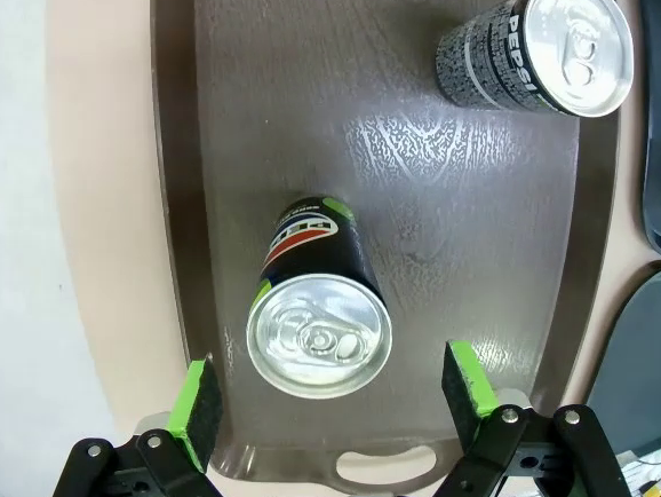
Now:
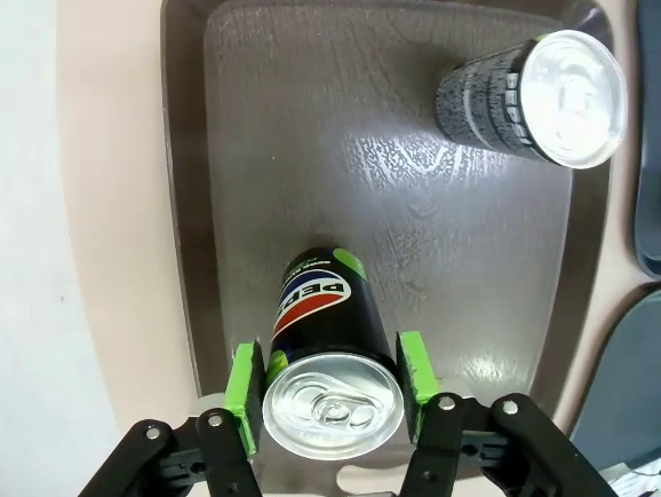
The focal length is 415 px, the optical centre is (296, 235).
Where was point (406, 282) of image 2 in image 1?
[407, 253]
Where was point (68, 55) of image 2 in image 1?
[57, 23]
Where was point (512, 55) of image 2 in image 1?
[513, 1]
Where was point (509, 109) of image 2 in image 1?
[513, 53]
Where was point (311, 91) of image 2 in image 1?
[305, 51]
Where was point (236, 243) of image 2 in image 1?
[228, 211]
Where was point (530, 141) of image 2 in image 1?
[536, 86]
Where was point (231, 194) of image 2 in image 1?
[223, 159]
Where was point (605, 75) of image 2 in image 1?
[610, 21]
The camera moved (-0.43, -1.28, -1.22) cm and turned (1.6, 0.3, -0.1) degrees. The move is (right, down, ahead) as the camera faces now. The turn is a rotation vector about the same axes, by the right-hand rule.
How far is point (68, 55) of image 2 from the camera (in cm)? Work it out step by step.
Same point in image 1: (57, 23)
Lens distortion: too large to triangulate
Depth by eye ≈ 23.1 cm
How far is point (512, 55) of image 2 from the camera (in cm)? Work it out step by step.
Same point in image 1: (513, 1)
Lens distortion: too large to triangulate
Depth by eye ≈ 13.2 cm
